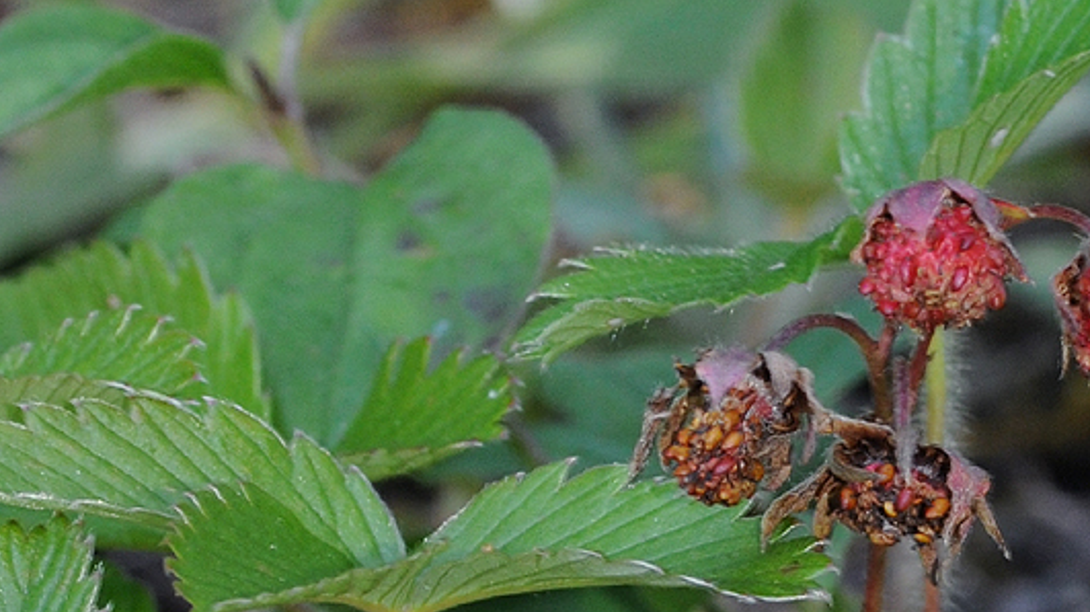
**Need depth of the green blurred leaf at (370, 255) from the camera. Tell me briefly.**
From the viewpoint of this photo, the green blurred leaf at (370, 255) is 29.3 centimeters away.

